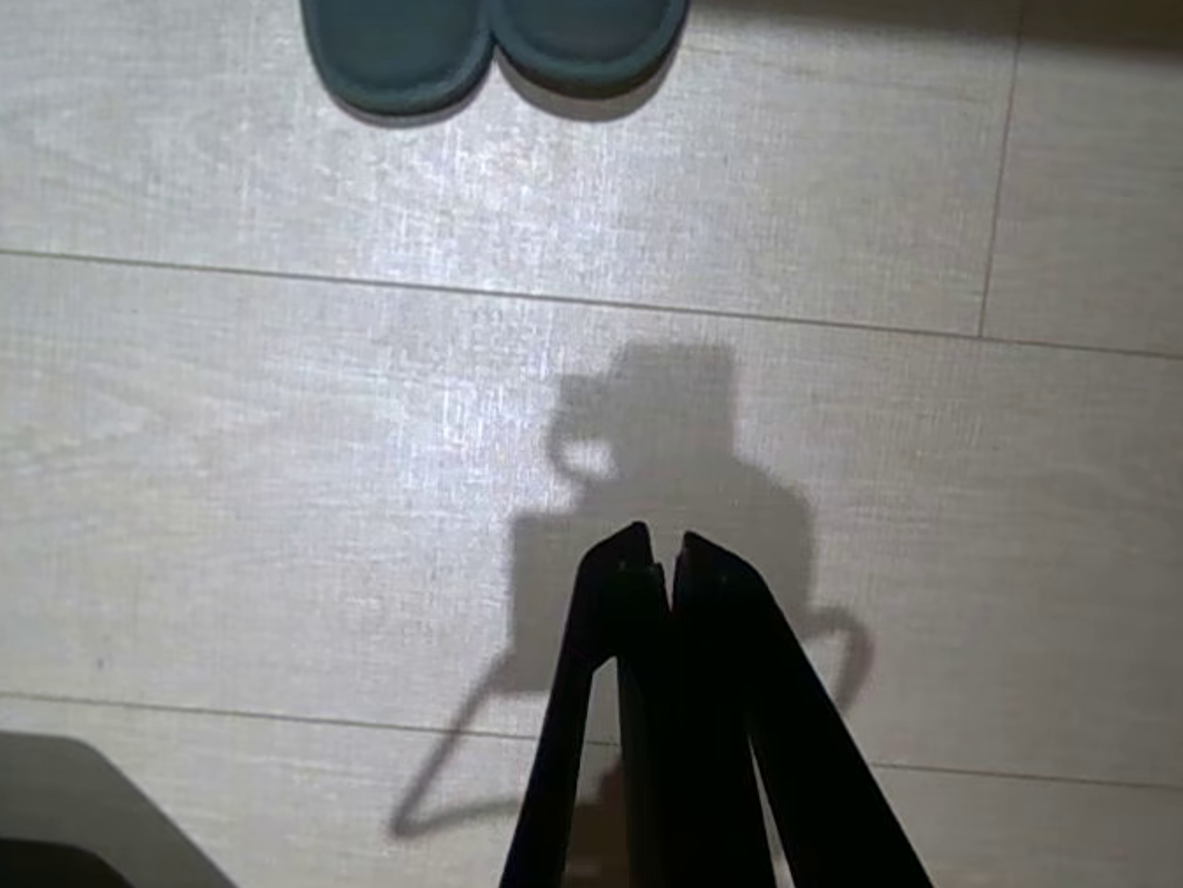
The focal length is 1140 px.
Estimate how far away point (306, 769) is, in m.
0.526
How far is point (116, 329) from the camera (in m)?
0.496
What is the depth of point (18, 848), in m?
0.530
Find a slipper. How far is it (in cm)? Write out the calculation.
Pixel: (389, 71)
Edge pixels: (308, 43), (493, 43)
Size in pixels = 493 - 308 = 185 px
Physical size ≈ 7.7 cm
Distance = focal length × physical size / size in pixels = 1140 × 7.7 / 185 = 47.4 cm
